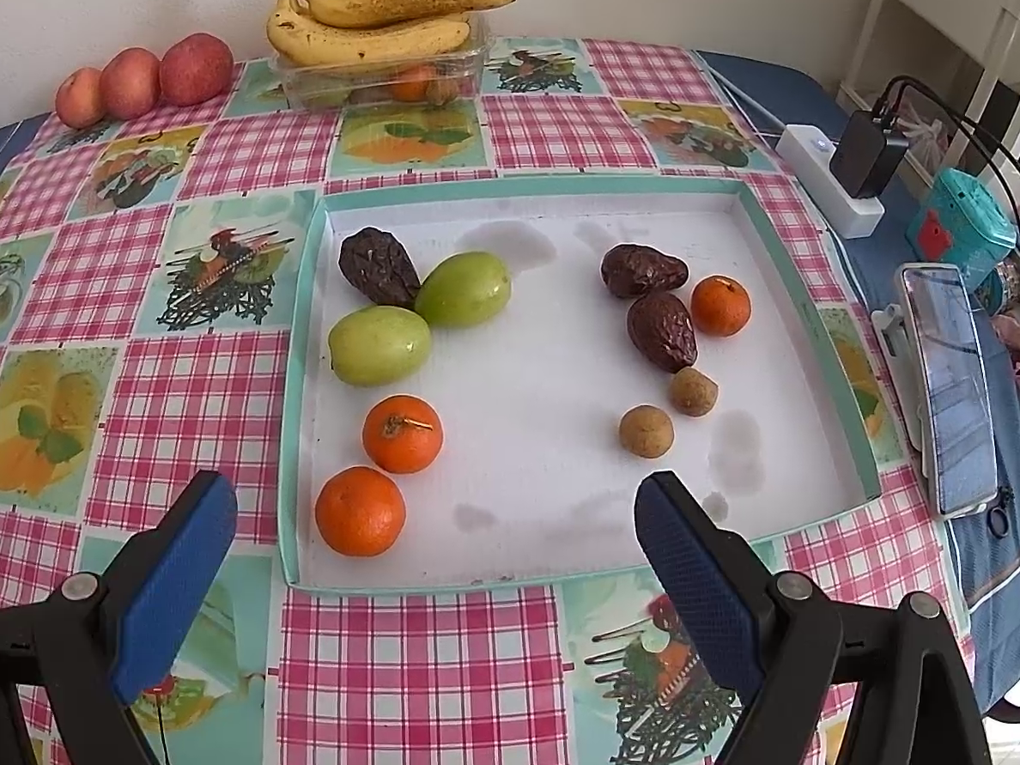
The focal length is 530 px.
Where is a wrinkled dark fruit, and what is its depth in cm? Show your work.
Position in the image: (374, 263)
Edges: (349, 237), (413, 301)
Apparent span = sqrt((413 - 349)^2 + (301 - 237)^2) = 91 px
Physical span ≈ 5.0 cm
Depth = focal length * physical span / apparent span = 530 * 5.0 / 91 = 29.1 cm
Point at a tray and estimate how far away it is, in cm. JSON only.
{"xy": [527, 494], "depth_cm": 22.9}
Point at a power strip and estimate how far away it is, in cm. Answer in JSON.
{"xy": [804, 146], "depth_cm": 34.2}
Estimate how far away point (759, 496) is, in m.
0.217
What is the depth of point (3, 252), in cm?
35.5
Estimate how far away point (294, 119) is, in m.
0.420
